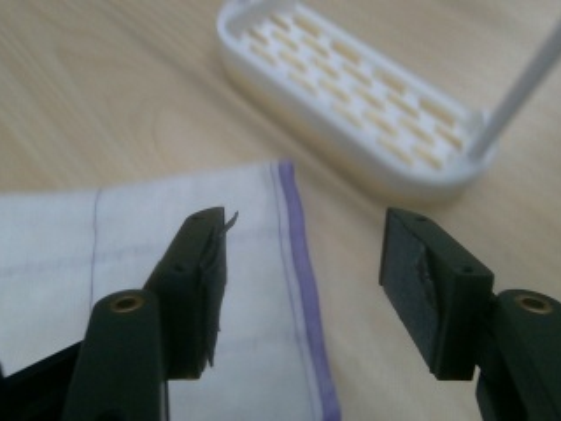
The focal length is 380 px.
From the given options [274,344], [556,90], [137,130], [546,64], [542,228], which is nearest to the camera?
[546,64]

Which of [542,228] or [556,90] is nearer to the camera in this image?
[542,228]

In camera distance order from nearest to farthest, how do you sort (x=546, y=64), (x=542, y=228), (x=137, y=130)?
(x=546, y=64) → (x=542, y=228) → (x=137, y=130)

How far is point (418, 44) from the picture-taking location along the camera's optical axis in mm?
245

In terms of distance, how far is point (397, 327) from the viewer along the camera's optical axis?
0.162 metres

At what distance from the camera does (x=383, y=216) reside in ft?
0.613

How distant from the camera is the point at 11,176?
0.192m

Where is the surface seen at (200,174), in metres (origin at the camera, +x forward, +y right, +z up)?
(0.195, -0.041, 0.018)

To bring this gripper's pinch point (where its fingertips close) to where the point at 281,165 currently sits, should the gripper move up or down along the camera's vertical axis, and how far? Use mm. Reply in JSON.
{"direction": "up", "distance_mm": 30}

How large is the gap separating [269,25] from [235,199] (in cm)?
11.7

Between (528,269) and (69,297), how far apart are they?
20.6 centimetres

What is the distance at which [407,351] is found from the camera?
6.20 inches

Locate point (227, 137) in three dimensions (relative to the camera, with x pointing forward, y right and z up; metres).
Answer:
(0.207, -0.029, 0.040)

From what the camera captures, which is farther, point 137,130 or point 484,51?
point 484,51

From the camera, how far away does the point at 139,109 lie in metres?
0.215

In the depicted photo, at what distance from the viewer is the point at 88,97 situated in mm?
219

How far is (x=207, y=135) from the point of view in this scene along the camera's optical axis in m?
0.207

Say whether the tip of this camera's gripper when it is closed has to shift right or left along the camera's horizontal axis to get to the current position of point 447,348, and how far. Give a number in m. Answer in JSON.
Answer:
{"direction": "right", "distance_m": 0.026}

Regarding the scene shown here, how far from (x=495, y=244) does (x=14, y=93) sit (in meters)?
0.274

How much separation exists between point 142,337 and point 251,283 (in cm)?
11.3

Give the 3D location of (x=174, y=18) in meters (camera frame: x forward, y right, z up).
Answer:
(0.253, -0.071, 0.129)

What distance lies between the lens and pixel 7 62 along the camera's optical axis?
23.1 centimetres

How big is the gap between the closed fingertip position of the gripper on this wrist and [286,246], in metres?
0.066

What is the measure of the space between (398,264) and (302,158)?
0.121m

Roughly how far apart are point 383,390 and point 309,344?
33 millimetres

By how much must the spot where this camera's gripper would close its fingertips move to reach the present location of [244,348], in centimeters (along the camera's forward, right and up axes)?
(4.4, -2.0, -5.0)
